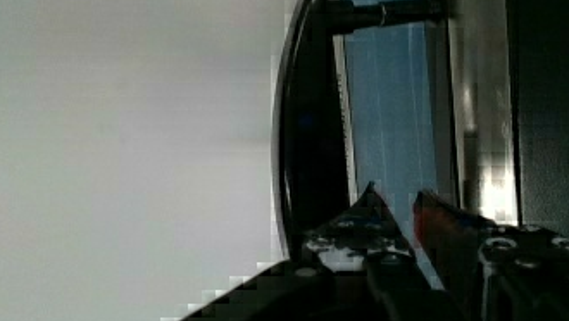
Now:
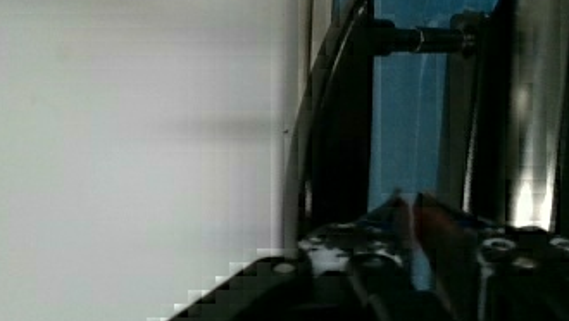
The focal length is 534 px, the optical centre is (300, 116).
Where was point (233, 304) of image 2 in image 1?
on the gripper
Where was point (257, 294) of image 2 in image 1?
on the gripper
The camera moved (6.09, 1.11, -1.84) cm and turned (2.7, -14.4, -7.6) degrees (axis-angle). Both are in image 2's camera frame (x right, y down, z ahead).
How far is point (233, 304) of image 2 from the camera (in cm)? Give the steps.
Same point in image 1: it moves with the camera, so can't triangulate
Depth by eye: about 10.4 cm
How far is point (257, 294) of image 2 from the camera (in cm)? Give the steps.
Same point in image 1: it moves with the camera, so can't triangulate
Depth by eye: about 10.8 cm
